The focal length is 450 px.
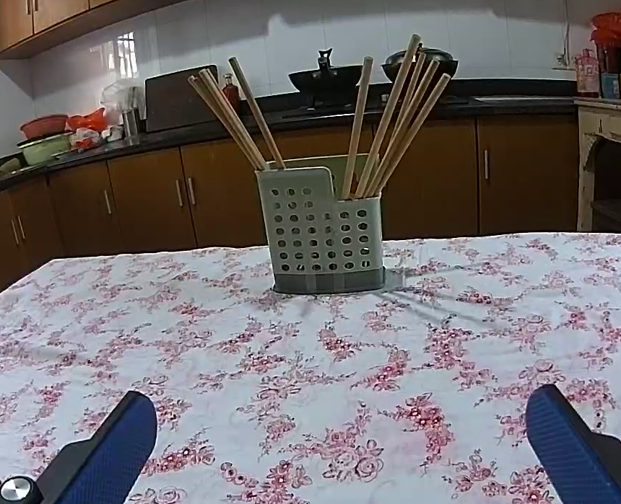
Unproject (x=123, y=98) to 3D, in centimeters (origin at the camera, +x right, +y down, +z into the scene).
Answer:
(-100.5, -81.6, 212.8)

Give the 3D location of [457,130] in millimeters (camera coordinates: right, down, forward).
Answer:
(518, -436, 1489)

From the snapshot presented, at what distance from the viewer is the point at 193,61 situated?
2.104m

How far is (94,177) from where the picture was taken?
5.853 ft

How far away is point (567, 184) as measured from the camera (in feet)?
4.817

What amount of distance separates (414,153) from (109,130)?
164.8 cm

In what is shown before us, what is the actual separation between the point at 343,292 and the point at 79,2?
2124 millimetres

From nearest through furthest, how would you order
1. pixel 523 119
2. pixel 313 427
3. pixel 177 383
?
pixel 313 427, pixel 177 383, pixel 523 119

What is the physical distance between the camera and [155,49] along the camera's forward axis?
83.14 inches

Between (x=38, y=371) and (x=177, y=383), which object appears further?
(x=38, y=371)

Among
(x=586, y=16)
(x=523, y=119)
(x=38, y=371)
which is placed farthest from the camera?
(x=586, y=16)

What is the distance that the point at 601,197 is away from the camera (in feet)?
4.564

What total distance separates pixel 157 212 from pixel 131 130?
2.304ft

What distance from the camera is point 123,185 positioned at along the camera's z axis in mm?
1772

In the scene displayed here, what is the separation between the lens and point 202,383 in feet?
1.169

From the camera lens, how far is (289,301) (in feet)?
1.587

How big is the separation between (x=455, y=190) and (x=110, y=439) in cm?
160.6

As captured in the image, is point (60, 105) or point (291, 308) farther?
point (60, 105)

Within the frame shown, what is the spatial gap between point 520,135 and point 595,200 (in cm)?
37.4

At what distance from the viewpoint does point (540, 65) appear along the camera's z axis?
180.8cm

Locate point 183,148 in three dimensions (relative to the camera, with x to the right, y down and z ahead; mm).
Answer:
(-501, -409, 1677)

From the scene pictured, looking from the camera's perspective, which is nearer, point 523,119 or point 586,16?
point 523,119

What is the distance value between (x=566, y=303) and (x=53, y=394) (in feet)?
1.673
